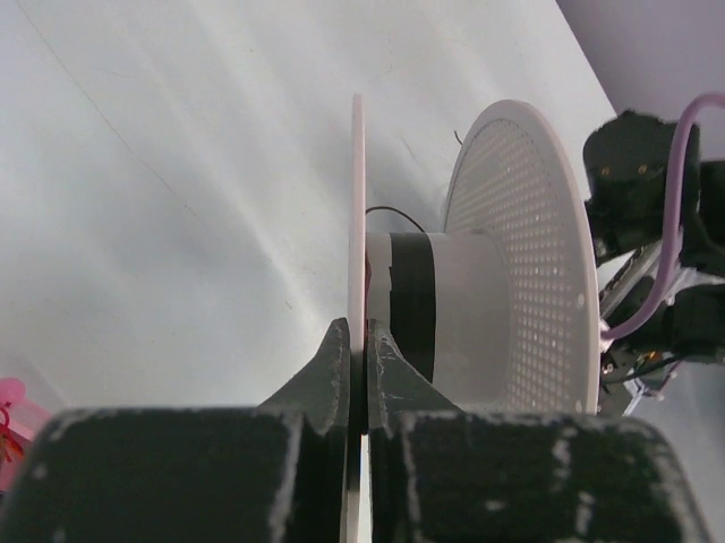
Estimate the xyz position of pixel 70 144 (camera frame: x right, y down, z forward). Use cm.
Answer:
(-23.5, -10.0, 35.2)

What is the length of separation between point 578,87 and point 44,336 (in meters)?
0.75

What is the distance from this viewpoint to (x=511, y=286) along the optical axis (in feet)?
0.58

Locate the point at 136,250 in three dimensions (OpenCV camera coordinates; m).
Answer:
(-0.186, -0.015, 0.360)

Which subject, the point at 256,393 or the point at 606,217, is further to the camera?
the point at 256,393

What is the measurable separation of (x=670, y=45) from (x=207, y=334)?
0.78 m

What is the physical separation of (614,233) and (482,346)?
0.781 ft

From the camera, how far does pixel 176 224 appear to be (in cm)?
37.7

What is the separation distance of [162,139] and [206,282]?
0.427 ft

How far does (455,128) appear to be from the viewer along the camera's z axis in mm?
544

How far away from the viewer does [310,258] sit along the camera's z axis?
427 millimetres

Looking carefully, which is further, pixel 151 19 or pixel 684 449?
pixel 684 449

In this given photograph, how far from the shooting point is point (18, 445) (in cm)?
29.6

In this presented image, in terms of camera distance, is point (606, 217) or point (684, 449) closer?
point (606, 217)

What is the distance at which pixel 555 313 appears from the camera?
14.2 cm

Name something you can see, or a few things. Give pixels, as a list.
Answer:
- dark band (410,299)

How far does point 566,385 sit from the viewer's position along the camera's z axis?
5.22 inches

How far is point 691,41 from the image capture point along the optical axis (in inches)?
25.68
